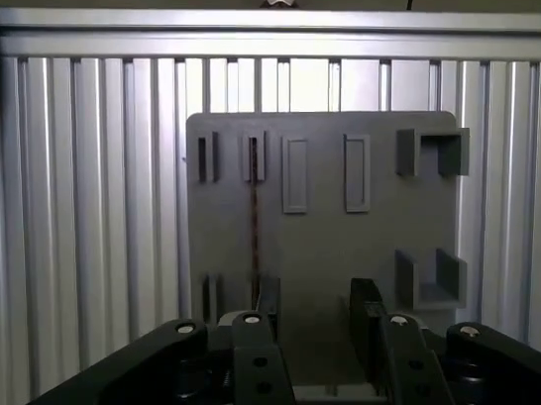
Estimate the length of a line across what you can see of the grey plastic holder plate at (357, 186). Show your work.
Real span: about 21.4 cm
Edge pixels: (327, 113), (330, 382)
Span in pixels = sqrt((330 - 327)^2 + (382 - 113)^2) = 269 px
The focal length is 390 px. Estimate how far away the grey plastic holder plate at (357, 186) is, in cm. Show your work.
Depth = focal length * real span / span in pixels = 390 * 21.4 / 269 = 31.0 cm
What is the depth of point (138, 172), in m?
0.303
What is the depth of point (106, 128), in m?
0.300
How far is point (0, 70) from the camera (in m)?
0.294
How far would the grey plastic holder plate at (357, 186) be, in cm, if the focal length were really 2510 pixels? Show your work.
Depth = focal length * real span / span in pixels = 2510 * 21.4 / 269 = 199.7 cm
